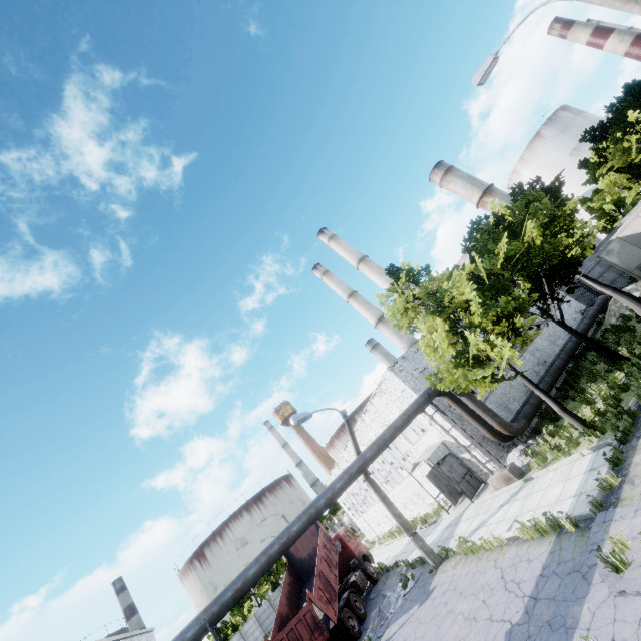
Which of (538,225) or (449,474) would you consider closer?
(538,225)

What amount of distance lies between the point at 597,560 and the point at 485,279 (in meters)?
10.8

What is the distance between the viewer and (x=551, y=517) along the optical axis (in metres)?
9.67

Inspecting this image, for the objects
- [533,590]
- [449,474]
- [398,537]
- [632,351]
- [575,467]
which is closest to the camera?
[533,590]

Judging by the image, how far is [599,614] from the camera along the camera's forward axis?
588 centimetres

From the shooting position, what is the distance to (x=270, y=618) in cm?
5459

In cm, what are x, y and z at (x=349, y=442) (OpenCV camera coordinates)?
(254, 1083, 2852)

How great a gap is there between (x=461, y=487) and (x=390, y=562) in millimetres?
9084

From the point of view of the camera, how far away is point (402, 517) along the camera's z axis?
49.2ft

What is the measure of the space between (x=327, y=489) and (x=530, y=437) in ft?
39.6

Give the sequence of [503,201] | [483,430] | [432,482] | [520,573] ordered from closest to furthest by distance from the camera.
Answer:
[520,573] → [483,430] → [432,482] → [503,201]

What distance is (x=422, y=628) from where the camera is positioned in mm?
11070

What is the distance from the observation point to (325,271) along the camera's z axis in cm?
5316

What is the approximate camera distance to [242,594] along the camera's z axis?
10477 mm

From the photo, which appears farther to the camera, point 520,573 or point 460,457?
point 460,457

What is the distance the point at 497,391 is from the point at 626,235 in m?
15.1

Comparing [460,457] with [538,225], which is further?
[460,457]

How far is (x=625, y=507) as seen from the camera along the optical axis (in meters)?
7.41

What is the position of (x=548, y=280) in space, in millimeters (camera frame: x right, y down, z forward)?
(10559, -1833, 14852)

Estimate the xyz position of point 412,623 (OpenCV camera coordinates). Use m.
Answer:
(3.44, 11.36, 12.02)

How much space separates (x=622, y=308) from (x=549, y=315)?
940 cm

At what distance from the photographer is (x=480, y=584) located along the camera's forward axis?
1012cm

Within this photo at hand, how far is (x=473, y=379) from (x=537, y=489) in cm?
452
